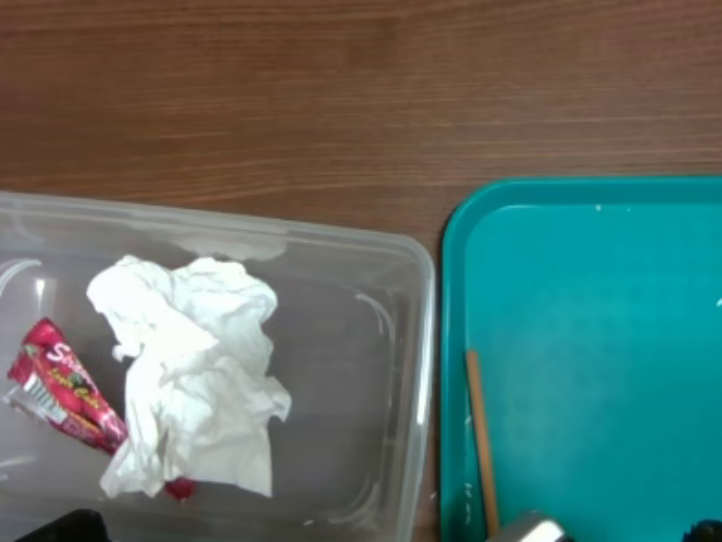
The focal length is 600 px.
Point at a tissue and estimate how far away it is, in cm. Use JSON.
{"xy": [186, 313], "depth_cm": 35.0}
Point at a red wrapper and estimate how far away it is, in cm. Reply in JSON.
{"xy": [56, 395], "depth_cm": 35.3}
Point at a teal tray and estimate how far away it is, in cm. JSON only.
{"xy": [693, 315], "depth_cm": 38.4}
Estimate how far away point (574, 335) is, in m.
0.385
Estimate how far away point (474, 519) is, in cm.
37.6
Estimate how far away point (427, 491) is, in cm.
37.9
